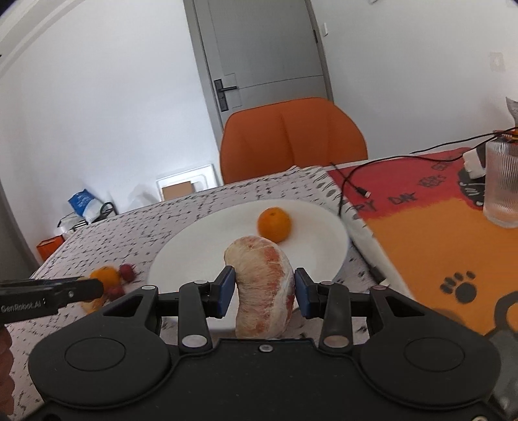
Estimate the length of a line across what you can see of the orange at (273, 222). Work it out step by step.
Physical size ≈ 4.2 cm
Edge pixels: (258, 216), (291, 231)
Size in pixels = √((291 − 258)² + (231 − 216)²) = 36 px
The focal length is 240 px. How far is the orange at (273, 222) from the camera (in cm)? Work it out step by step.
Depth = focal length × physical size ÷ size in pixels = 240 × 4.2 ÷ 36 = 28.0 cm
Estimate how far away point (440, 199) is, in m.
0.31
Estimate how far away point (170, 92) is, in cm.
147.1
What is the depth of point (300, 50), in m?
1.41
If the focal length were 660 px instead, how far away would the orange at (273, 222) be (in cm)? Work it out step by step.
Depth = focal length × physical size ÷ size in pixels = 660 × 4.2 ÷ 36 = 77.0 cm
